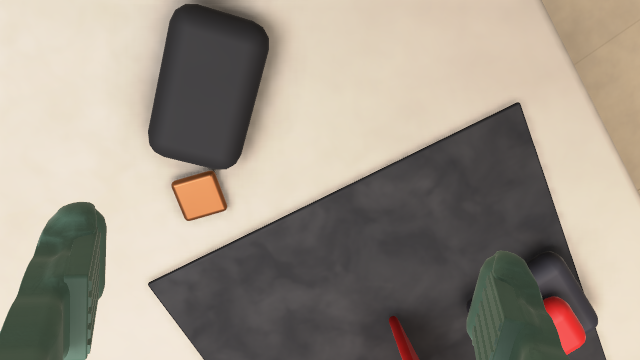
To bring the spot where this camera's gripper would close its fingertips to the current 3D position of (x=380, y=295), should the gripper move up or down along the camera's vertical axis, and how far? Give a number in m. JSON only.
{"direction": "down", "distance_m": 0.067}

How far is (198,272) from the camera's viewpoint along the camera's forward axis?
41.1 centimetres

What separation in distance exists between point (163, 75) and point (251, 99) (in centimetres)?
5.8

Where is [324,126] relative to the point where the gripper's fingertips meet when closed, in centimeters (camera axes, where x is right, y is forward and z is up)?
(1.1, 20.8, 7.0)

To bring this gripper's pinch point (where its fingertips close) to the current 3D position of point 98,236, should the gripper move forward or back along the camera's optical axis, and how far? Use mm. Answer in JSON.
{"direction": "back", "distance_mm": 21}

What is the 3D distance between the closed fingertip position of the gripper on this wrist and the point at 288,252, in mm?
241

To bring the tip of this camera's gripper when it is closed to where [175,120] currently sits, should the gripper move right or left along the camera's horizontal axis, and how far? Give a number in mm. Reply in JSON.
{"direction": "left", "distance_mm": 86}

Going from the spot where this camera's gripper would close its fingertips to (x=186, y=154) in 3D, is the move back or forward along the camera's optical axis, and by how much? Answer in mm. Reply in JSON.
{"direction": "forward", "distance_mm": 176}

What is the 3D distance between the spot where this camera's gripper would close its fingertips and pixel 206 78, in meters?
0.195

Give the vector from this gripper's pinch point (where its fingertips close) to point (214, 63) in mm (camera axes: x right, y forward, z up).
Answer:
(-59, 154, 104)

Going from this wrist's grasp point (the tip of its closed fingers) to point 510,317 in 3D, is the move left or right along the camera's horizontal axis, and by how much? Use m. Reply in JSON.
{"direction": "right", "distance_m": 0.059}

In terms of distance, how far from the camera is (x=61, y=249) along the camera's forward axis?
141 millimetres

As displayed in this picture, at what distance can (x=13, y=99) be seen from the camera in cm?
35.3

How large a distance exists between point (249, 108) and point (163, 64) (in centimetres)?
6.1

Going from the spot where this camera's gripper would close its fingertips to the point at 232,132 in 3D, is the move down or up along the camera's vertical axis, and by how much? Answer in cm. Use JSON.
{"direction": "up", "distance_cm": 6.2}

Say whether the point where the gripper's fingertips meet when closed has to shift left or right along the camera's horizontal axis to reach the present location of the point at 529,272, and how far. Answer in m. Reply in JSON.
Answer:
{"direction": "right", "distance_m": 0.074}

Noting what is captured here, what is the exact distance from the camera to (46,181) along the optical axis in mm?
377

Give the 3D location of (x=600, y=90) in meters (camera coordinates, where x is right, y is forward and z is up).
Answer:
(0.662, 1.225, 0.211)

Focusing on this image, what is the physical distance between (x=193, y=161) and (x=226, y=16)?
98mm

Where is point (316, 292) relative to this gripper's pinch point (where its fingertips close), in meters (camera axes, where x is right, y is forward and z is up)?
(0.005, 0.255, -0.063)
